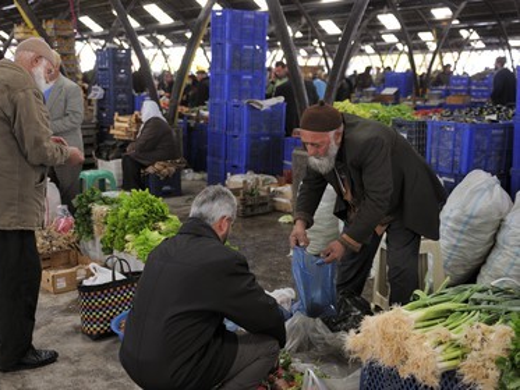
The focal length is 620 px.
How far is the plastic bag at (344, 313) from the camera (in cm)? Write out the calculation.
Edges: (328, 328), (364, 297)
Real size ≈ 27.9 cm
Size in the image = √((364 − 328)² + (328 − 297)²) = 48 px
Distance from the camera = focal length × real size / size in the image = 620 × 27.9 / 48 = 360.4 cm
